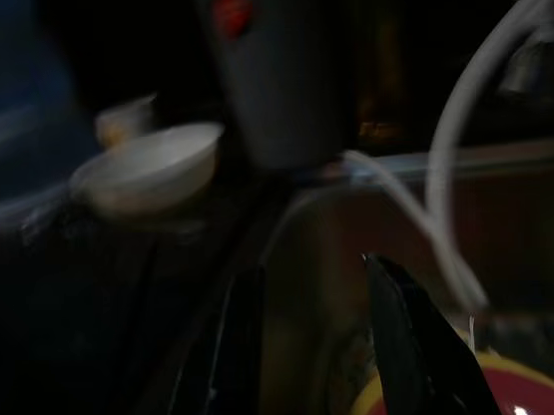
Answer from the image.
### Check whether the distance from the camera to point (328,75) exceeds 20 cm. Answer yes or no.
yes

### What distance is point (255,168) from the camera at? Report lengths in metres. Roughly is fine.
0.46 m

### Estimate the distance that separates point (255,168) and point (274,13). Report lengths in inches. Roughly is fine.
6 in

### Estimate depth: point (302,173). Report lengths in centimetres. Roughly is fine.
44 cm

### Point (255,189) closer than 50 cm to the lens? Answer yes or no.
yes

